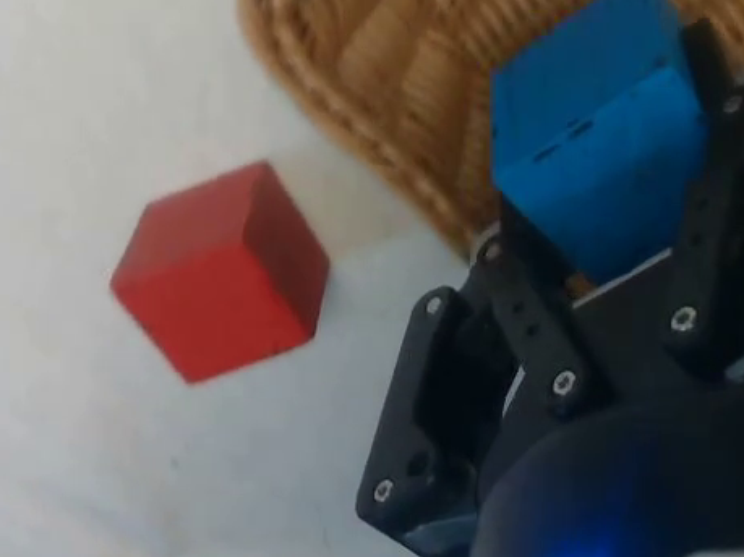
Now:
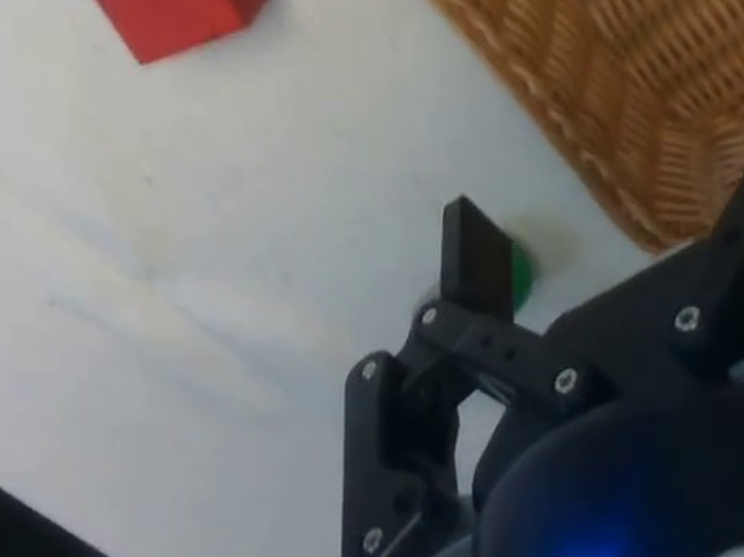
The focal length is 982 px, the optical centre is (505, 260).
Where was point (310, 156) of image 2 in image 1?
[356, 424]
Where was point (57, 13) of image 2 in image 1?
[72, 308]
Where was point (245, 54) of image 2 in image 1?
hidden
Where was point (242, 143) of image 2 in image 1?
[280, 417]
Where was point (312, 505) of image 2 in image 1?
out of view
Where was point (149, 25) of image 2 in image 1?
[201, 346]
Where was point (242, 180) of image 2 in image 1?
[278, 453]
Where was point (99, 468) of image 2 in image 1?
out of view
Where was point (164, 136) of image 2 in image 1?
[192, 418]
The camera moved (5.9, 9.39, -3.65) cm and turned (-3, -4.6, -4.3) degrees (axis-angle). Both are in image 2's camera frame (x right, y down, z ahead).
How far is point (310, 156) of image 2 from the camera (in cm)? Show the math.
In image 1: (356, 424)
Lens distortion: small
Corrected for the turn = (356, 424) rotated by (3, 4.6, 4.3) degrees = (427, 362)
Parallax in y = 362 − 156 = 206 px
Pixels from centre = 362 − 260 = 102 px
Depth = (focal length × move down − pixels from centre × move ahead) ÷ parallax = (982 × 9.39 − 102 × (-3.65)) ÷ 206 = (9220.98 − (-372.3)) ÷ 206 = 9593.28 ÷ 206 = 46.6 cm
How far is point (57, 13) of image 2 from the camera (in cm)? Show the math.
In image 1: (72, 308)
Lens distortion: small
Corrected for the turn = (72, 308) rotated by (3, 4.6, 4.3) degrees = (163, 227)
Parallax in y = 227 − 13 = 214 px
Pixels from centre = 227 − 260 = -33 px
Depth = (focal length × move down − pixels from centre × move ahead) ÷ parallax = (982 × 9.39 − (-33) × (-3.65)) ÷ 214 = (9220.98 − 120.45) ÷ 214 = 9100.53 ÷ 214 = 42.5 cm
